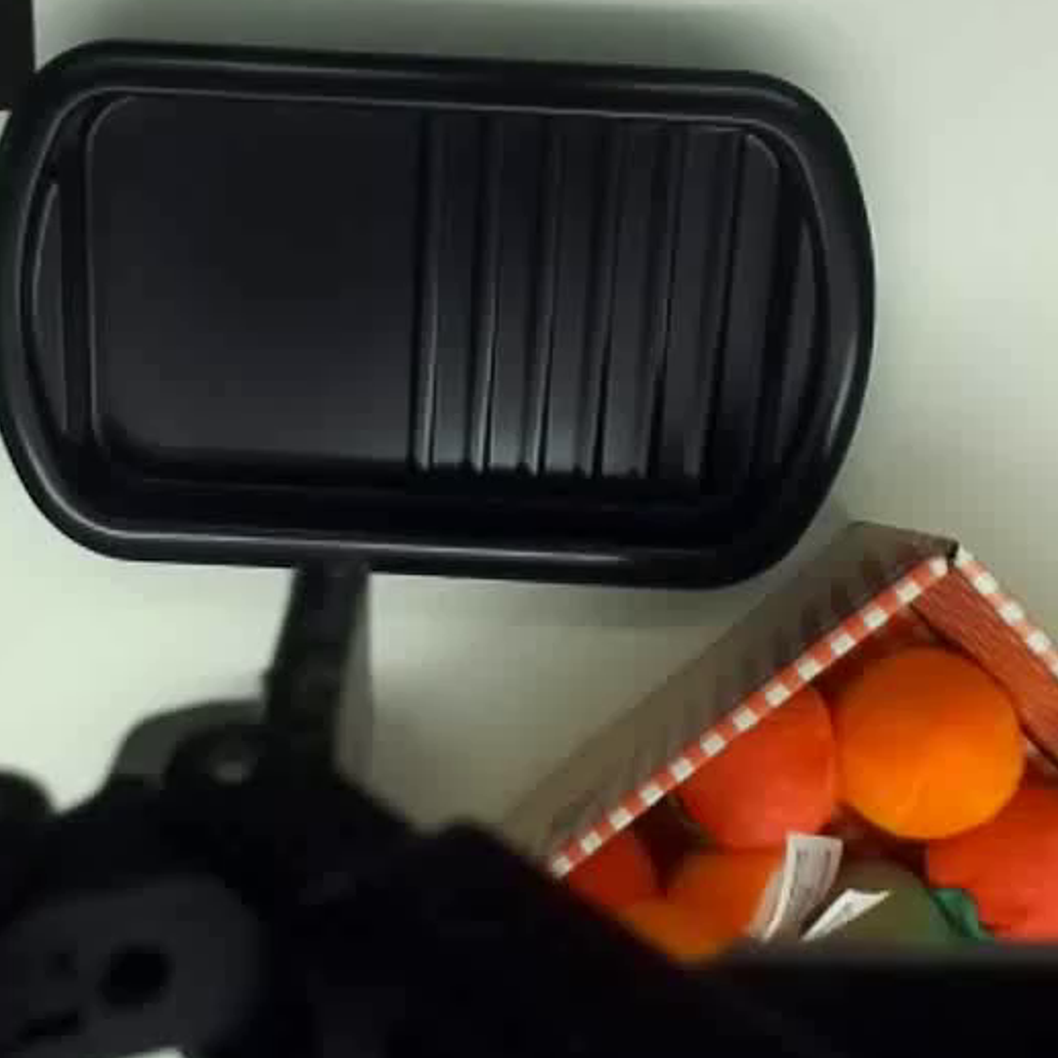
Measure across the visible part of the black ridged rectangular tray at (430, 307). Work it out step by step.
Actual size ~ 15.1 cm
Opposite edges: (410, 570), (436, 61)
Size in pixels = sqrt((436 - 410)**2 + (570 - 61)**2) = 510 px
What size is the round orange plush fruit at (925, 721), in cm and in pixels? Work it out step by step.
Actual size ~ 5.5 cm
Opposite edges: (916, 649), (942, 838)
Size in pixels = sqrt((942 - 916)**2 + (838 - 649)**2) = 191 px
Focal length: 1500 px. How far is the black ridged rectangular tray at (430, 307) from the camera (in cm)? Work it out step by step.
Distance = focal length * actual size / size in pixels = 1500 * 15.1 / 510 = 44.4 cm
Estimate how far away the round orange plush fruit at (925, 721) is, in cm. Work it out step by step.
Distance = focal length * actual size / size in pixels = 1500 * 5.5 / 191 = 43.2 cm
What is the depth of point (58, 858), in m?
0.109
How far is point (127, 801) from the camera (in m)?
0.117
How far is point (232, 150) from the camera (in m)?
0.439
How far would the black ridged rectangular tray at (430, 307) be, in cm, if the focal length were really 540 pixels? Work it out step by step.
Distance = focal length * actual size / size in pixels = 540 * 15.1 / 510 = 16.0 cm
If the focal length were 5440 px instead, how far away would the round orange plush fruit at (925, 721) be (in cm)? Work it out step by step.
Distance = focal length * actual size / size in pixels = 5440 * 5.5 / 191 = 156.6 cm
